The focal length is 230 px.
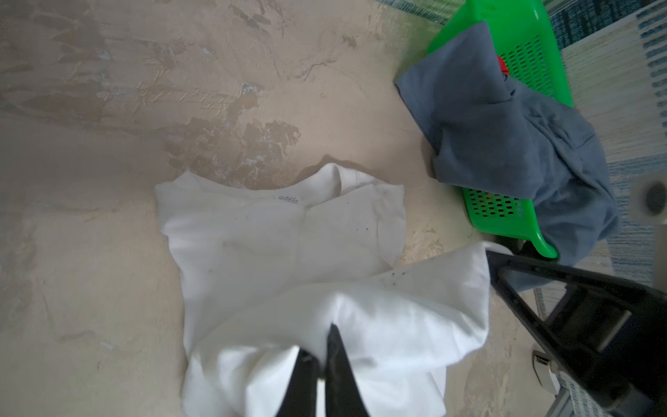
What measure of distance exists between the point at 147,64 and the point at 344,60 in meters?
0.21

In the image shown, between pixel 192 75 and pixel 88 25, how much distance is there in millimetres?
74

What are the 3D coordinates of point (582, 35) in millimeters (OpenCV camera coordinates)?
(479, -283, 426)

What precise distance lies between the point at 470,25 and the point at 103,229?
0.43 meters

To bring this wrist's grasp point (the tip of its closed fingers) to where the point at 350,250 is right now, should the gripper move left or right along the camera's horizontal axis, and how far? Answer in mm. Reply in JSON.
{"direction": "right", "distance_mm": 33}

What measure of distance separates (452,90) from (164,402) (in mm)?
432

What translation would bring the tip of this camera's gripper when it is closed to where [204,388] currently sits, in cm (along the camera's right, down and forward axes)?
(-8.6, 8.0, 8.1)

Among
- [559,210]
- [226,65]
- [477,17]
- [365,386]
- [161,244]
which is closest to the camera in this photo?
[365,386]

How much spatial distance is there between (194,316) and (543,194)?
47.0cm

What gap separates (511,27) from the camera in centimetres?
42.2

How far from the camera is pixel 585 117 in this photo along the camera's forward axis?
43.1cm

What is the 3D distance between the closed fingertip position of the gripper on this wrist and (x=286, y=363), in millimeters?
29

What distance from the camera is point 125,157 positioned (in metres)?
0.18

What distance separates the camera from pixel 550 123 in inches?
15.22

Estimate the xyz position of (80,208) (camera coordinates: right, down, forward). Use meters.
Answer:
(-0.172, 0.005, 0.166)

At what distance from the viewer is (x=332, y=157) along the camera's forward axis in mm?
275

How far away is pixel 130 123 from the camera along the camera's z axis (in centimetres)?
18.6

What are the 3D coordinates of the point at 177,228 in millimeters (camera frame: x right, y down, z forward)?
(-119, 20, 193)

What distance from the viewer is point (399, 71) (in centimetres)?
35.2

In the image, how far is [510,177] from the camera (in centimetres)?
28.3

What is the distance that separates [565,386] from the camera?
1.614 ft

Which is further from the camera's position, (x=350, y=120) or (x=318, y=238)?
(x=350, y=120)

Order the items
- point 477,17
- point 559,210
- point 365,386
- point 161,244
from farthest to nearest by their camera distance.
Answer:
point 559,210, point 477,17, point 161,244, point 365,386

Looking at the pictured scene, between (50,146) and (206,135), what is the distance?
101 mm

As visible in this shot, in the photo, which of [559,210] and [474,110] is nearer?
[474,110]

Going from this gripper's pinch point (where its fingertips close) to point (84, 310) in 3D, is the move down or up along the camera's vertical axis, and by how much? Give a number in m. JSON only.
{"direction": "down", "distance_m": 0.020}
